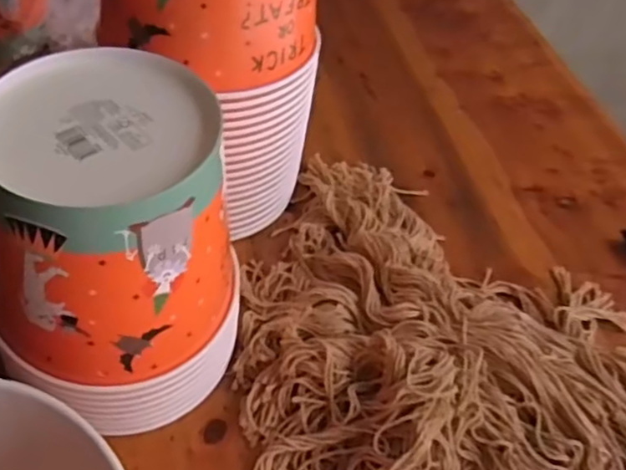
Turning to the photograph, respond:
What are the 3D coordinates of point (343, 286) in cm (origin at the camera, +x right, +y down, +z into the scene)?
(1.8, 3.6, 48.7)

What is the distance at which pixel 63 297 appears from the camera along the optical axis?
0.319 m

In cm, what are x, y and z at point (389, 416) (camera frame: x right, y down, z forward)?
(4.1, 10.5, 40.8)

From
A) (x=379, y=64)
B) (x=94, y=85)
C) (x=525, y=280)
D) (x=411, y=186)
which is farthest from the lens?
(x=379, y=64)

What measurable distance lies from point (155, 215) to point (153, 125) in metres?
0.063

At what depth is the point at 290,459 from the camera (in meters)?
0.416

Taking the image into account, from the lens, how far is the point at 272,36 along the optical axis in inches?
16.21

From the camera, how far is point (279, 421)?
42.6 cm

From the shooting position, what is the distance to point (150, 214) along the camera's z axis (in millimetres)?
300

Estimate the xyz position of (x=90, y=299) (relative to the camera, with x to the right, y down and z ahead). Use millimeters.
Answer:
(-113, 33, 320)

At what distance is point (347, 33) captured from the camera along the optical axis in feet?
2.473

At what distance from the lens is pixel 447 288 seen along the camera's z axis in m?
0.481

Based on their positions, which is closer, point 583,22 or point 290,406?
point 290,406

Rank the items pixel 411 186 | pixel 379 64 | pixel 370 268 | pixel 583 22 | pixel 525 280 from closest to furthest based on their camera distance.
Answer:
pixel 370 268 < pixel 525 280 < pixel 411 186 < pixel 379 64 < pixel 583 22

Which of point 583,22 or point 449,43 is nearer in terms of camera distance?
point 449,43

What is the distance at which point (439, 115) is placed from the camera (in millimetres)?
676

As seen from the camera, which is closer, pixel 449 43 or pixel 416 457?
pixel 416 457

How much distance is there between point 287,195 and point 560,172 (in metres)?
0.252

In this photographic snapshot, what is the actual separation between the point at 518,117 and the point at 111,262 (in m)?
0.500

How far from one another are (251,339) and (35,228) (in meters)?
0.197

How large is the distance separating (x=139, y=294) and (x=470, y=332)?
0.224 m

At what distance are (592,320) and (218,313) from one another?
0.283 m

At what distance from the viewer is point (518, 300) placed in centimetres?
52.8
